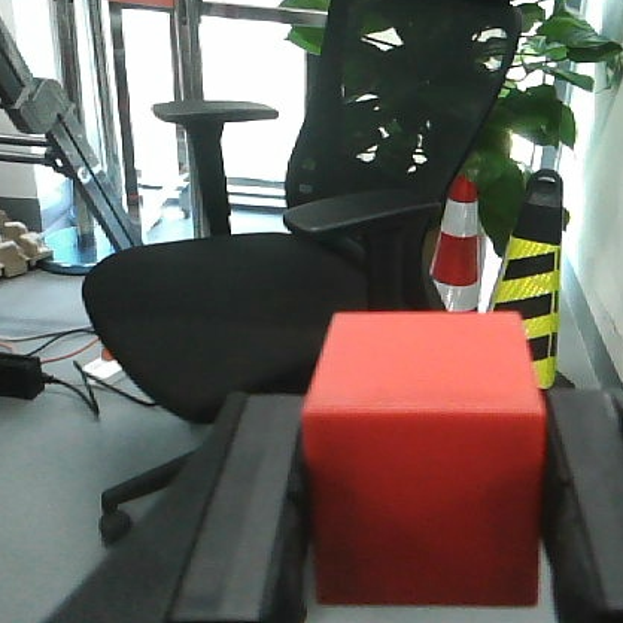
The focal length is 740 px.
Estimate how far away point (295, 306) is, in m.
1.30
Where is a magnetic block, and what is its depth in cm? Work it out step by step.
Position in the image: (425, 418)
Edges: (306, 458), (543, 458)
Apparent size = 543 − 306 = 237 px
Actual size ≈ 3.1 cm
Distance = focal length × actual size / apparent size = 740 × 3.1 / 237 = 9.7 cm
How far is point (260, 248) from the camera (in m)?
1.50
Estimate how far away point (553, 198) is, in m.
1.71
